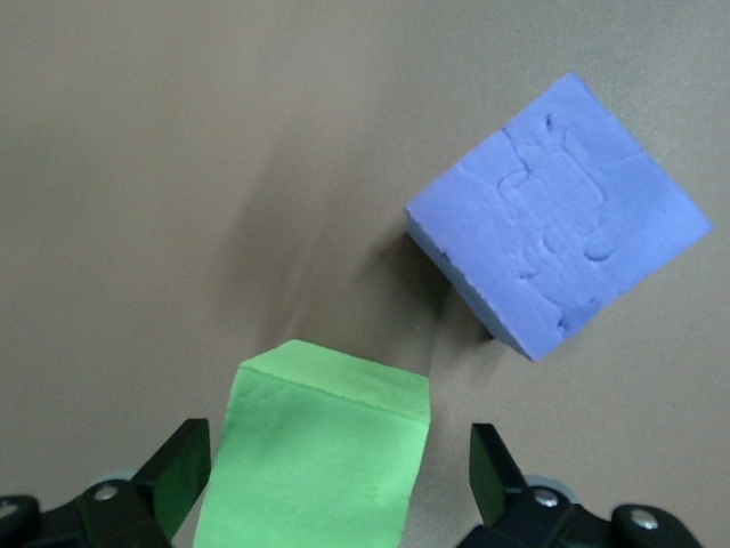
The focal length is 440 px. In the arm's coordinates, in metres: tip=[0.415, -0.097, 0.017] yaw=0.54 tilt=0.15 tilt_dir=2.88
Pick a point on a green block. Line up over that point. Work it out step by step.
Green block: pixel (323, 440)
Where the gripper would land: (340, 446)
Gap right in the picture ≈ 0.002 m
Gap up in the picture ≈ 0.014 m
Picture right, in the arm's axes = (cos(yaw), sin(yaw)) = (cos(0.54), sin(0.54)) = (0.858, 0.514)
Picture up, in the arm's axes = (-sin(yaw), cos(yaw)) = (-0.514, 0.858)
Move = gap right × picture right + gap up × picture up = 0.002 × (0.858, 0.514) + 0.014 × (-0.514, 0.858) = (-0.005, 0.013) m
New position = tip + move = (0.415, -0.097) + (-0.005, 0.013) = (0.410, -0.084) m
Distance to move = √((-0.005)² + 0.013²) = 0.014 m
Lined up before moving (within 0.02 m)? 0.014 < 0.02, so yes
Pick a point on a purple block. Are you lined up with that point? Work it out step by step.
Purple block: pixel (551, 219)
Where the gripper would land: (340, 446)
Gap right in the picture ≈ 0.067 m
Gap up in the picture ≈ 0.077 m
Picture right, in the arm's axes = (cos(yaw), sin(yaw)) = (cos(0.54), sin(0.54)) = (0.858, 0.514)
Picture up, in the arm's axes = (-sin(yaw), cos(yaw)) = (-0.514, 0.858)
Move = gap right × picture right + gap up × picture up = 0.067 × (0.858, 0.514) + 0.077 × (-0.514, 0.858) = (0.018, 0.101) m
New position = tip + move = (0.415, -0.097) + (0.018, 0.101) = (0.433, 0.004) m
Distance to move = √(0.018² + 0.101²) = 0.103 m
Lined up (within 0.02 m)? 0.103 ≥ 0.02, so no
